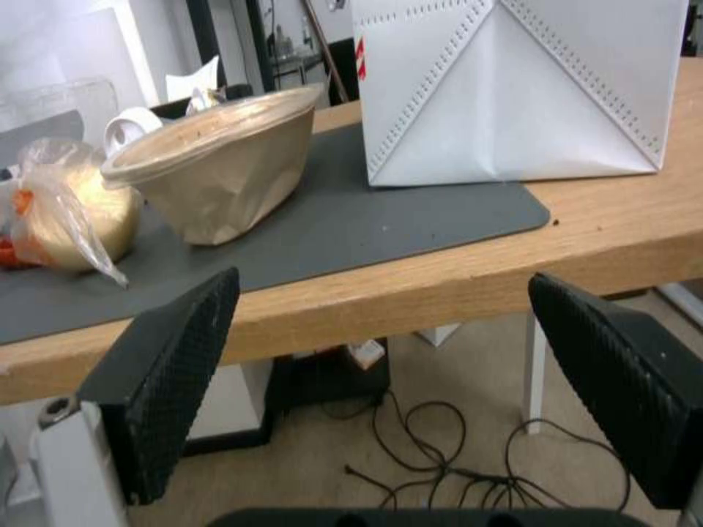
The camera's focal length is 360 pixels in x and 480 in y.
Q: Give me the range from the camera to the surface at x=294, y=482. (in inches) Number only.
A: 39.2
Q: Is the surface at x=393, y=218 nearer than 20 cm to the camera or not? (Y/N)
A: N
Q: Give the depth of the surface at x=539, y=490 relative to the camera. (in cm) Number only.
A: 82.5
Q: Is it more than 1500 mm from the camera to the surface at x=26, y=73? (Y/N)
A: N
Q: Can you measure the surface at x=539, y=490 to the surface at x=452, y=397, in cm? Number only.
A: 31.5
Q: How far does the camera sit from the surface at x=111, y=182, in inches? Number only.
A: 8.3
